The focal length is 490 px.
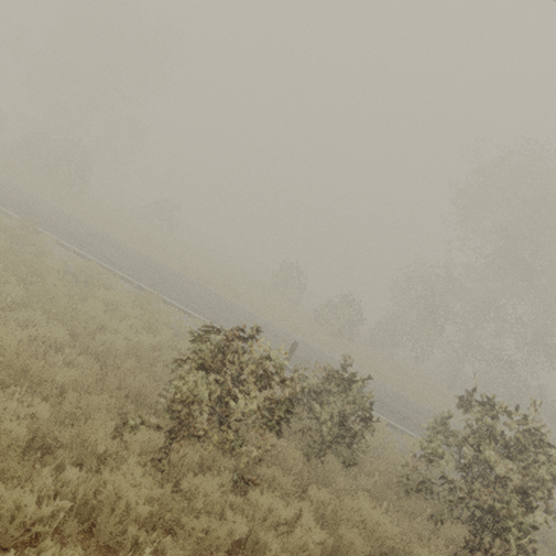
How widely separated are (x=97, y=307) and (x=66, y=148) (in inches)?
1099

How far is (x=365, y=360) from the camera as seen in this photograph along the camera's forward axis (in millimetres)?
26906

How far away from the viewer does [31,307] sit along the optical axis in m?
9.67

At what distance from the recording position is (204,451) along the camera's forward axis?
6.81 metres

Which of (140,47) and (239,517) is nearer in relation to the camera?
(239,517)

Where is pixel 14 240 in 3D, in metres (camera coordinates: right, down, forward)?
(-6.97, -1.00, 13.33)

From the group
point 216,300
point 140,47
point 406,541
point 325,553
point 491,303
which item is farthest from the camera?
point 140,47

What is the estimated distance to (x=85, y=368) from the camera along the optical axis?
7701 millimetres

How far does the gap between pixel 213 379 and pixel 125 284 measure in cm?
974

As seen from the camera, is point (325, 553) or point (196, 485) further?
point (325, 553)

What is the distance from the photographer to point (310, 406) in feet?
31.7

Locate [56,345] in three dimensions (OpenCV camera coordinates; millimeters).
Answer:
(-3839, 1178, 8773)

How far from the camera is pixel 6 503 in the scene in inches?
174

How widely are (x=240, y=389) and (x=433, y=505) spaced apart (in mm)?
5818

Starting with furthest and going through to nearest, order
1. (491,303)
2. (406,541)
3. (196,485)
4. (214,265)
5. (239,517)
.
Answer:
(214,265) → (491,303) → (406,541) → (196,485) → (239,517)

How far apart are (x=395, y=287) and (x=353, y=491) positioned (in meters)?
27.9

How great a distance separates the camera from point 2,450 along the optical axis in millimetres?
4657

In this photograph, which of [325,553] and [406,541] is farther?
[406,541]

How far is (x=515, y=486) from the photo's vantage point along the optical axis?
27.6 feet
